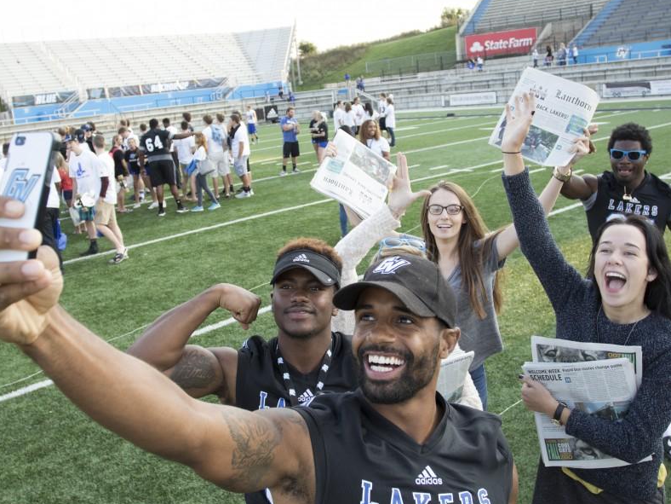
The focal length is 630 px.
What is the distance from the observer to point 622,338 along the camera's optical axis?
2.71m

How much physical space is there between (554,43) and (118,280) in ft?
155

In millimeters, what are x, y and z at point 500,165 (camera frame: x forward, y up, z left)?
(15805, 2160, -4084)

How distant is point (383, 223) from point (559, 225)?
6821 mm

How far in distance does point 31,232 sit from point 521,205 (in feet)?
7.83

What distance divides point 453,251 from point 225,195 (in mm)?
11920

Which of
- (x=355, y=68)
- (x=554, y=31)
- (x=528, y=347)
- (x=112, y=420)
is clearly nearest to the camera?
(x=112, y=420)

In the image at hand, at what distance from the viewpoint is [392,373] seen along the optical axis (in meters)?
1.85

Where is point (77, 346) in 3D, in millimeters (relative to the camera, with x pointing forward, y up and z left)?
(1311, -198, 541)

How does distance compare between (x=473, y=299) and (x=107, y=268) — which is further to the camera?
(x=107, y=268)

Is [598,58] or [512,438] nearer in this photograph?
[512,438]

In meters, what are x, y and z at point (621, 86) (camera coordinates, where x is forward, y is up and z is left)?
(28.75, 7.43, -12.82)

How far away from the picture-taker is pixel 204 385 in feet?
8.93

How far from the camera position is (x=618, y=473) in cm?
266

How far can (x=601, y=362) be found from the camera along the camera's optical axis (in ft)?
8.37

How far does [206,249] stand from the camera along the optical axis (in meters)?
10.5

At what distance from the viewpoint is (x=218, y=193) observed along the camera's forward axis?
608 inches

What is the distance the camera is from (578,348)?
266cm

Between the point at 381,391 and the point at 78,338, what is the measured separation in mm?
863

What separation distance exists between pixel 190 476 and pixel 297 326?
236 cm

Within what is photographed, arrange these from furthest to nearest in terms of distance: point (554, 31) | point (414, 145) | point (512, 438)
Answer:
point (554, 31) → point (414, 145) → point (512, 438)

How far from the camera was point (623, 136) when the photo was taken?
4449 mm

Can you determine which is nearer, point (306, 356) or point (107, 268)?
point (306, 356)
